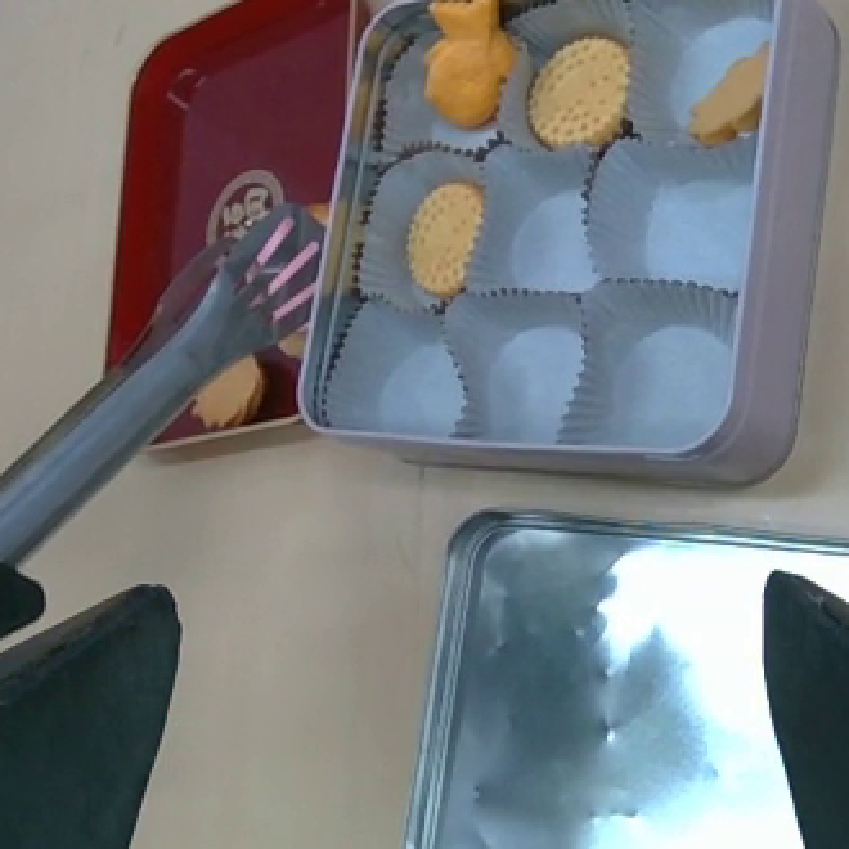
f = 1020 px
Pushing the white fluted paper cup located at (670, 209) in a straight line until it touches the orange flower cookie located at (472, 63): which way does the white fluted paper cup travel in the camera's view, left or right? left
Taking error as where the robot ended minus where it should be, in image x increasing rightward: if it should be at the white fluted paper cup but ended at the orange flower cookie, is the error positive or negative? negative
